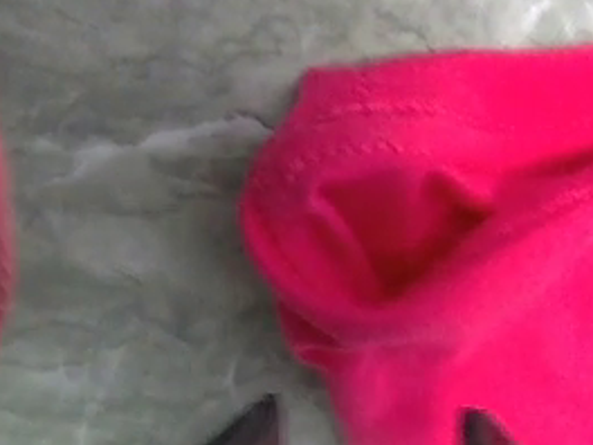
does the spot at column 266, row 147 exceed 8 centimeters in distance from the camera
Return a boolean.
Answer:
true
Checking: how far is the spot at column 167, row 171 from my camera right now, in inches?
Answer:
about 6.0 inches
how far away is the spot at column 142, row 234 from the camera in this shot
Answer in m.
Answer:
about 0.154 meters
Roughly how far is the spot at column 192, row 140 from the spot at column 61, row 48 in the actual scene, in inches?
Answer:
about 1.0 inches
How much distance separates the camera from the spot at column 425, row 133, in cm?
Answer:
about 15.7 centimeters
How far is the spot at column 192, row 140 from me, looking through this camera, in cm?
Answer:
about 15.2 centimeters
